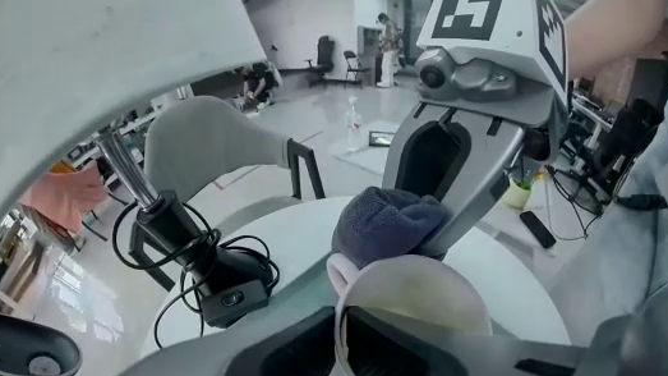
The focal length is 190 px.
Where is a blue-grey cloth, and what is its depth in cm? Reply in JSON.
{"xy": [382, 225], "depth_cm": 9.4}
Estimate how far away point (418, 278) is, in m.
0.103
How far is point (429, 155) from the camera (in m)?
0.146
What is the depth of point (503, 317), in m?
0.152
